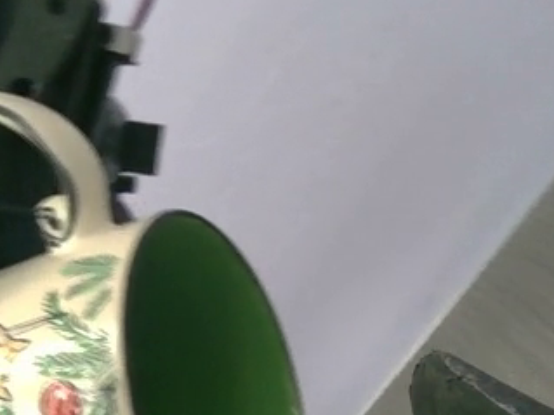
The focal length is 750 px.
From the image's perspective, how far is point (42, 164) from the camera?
0.25m

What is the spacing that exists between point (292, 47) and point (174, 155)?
17.2cm

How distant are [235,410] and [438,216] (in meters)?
0.71

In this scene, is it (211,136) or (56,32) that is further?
(211,136)

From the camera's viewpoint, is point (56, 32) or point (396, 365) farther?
point (396, 365)

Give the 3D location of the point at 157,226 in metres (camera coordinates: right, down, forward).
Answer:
(-0.031, 0.005, 0.193)

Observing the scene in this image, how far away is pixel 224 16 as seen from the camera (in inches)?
31.76

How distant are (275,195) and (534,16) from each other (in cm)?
33.8

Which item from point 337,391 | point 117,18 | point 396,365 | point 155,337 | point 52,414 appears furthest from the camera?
point 337,391

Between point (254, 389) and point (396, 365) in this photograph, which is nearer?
point (254, 389)

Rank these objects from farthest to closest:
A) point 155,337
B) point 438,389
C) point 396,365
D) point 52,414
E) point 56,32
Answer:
point 396,365 > point 56,32 > point 155,337 > point 52,414 > point 438,389

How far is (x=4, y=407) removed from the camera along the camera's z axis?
0.16 metres

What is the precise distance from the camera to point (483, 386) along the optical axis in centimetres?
11.8

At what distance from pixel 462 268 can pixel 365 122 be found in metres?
0.20

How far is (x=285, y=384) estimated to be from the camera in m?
0.23

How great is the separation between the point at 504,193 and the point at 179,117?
0.39 meters

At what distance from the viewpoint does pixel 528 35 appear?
862 millimetres

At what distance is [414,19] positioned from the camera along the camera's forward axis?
838 millimetres

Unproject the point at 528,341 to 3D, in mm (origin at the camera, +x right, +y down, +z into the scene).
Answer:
(227, 123, 698)

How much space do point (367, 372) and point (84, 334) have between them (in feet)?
2.66

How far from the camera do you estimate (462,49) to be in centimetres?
85.4

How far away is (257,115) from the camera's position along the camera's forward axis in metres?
0.84

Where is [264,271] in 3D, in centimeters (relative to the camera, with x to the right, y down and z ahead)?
(-1.6, 7.7, 88.6)
